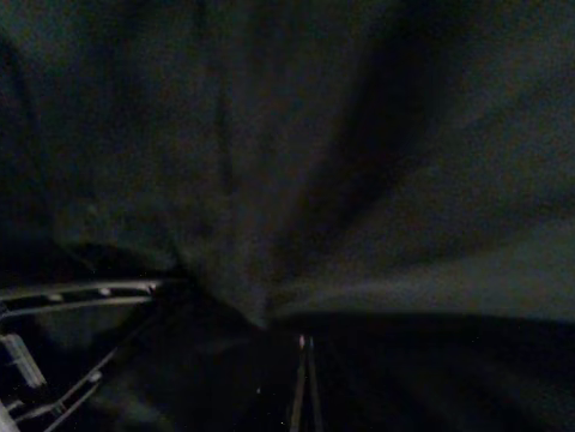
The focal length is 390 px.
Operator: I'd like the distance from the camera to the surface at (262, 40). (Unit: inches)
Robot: 6.0 in
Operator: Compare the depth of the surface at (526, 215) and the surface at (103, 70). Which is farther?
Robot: the surface at (103, 70)
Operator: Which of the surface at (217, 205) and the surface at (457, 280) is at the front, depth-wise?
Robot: the surface at (457, 280)
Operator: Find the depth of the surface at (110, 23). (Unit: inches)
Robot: 6.8 in
